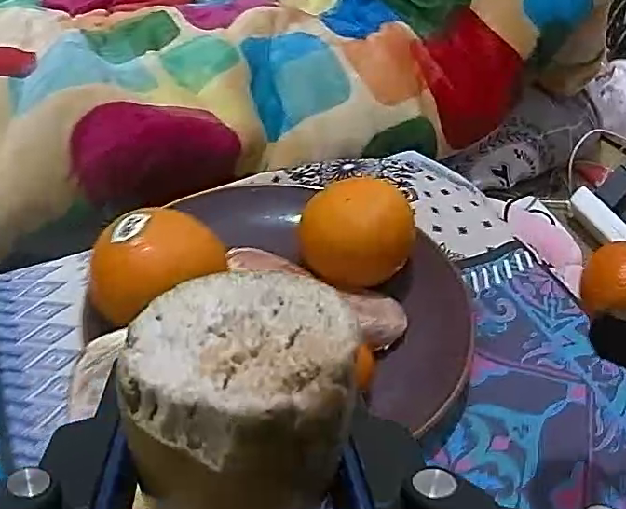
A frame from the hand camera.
(1) What's the range from the camera to the spot at (602, 210)?
1. 34.1 centimetres 2. 67.9 centimetres 3. 135.3 centimetres 4. 269.3 centimetres
Solution: 2. 67.9 centimetres
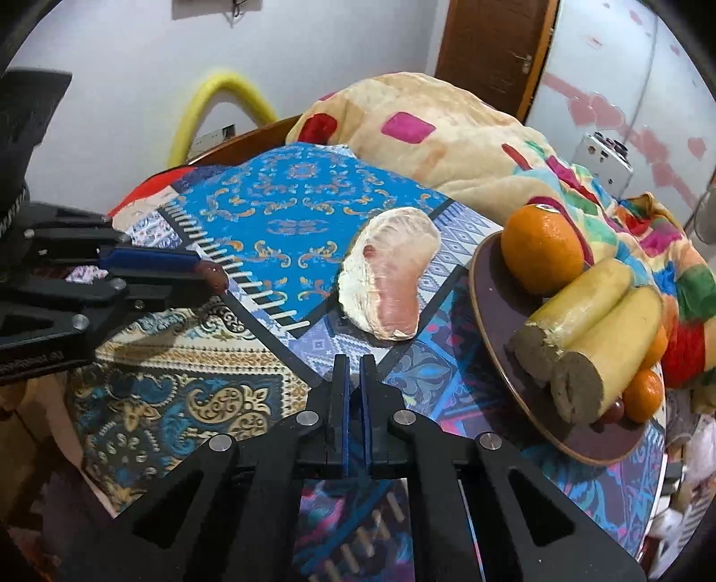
(2) What's the range from the camera to the spot at (373, 75)?
1. 258.7 centimetres 2. 448.0 centimetres 3. 149.4 centimetres
Solution: 3. 149.4 centimetres
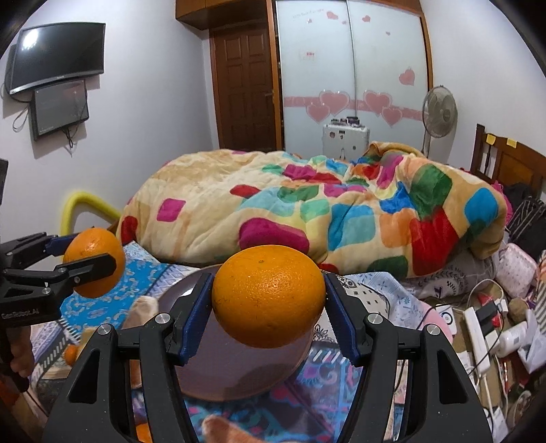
(3) What's the range from the camera to the spot at (431, 265)?
1. 77.0 centimetres 2. 37.6 centimetres
Solution: 2. 37.6 centimetres
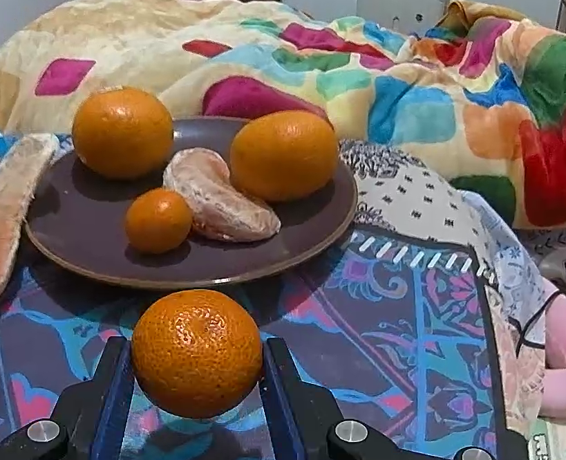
(4) What's the range from the camera to the spot at (58, 269)?
1. 35.4 centimetres 2. 20.1 centimetres
Solution: 2. 20.1 centimetres
